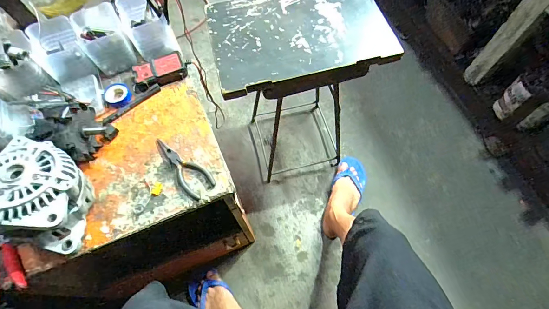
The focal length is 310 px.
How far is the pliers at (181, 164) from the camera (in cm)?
58.0
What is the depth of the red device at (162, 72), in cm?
67.3
